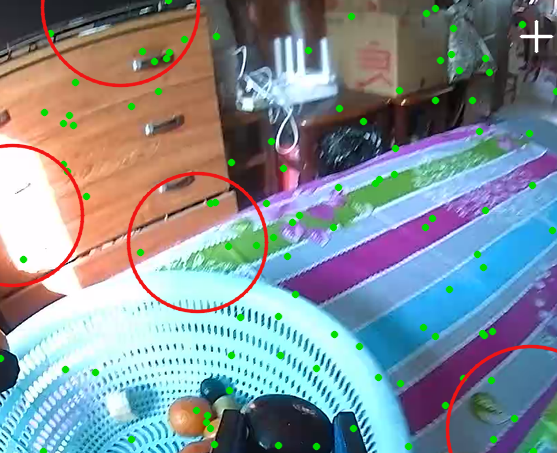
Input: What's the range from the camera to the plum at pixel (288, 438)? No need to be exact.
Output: The camera is separated from the plum at pixel (288, 438) by 4 inches.
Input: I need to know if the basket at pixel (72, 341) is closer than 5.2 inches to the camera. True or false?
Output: false
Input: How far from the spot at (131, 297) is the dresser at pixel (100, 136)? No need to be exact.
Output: The direct distance between the dresser at pixel (100, 136) and the spot at (131, 297) works out to 30 inches.
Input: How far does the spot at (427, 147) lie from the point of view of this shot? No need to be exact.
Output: The distance between the lens and the spot at (427, 147) is 32 inches.
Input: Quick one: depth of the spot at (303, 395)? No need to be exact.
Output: The camera is separated from the spot at (303, 395) by 13 inches.
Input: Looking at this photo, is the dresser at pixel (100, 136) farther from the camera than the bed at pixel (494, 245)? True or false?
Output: true
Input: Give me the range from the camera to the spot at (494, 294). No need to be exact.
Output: The spot at (494, 294) is at a depth of 19 inches.
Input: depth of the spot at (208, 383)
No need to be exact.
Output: The spot at (208, 383) has a depth from the camera of 14 inches.
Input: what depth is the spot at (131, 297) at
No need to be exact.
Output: Along the camera's viewing axis, the spot at (131, 297) is 14 inches out.
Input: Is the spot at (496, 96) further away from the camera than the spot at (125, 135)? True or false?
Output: true
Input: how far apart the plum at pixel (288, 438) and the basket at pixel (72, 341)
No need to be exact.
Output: In the real scene, the plum at pixel (288, 438) and the basket at pixel (72, 341) are separated by 12 inches, point to point.
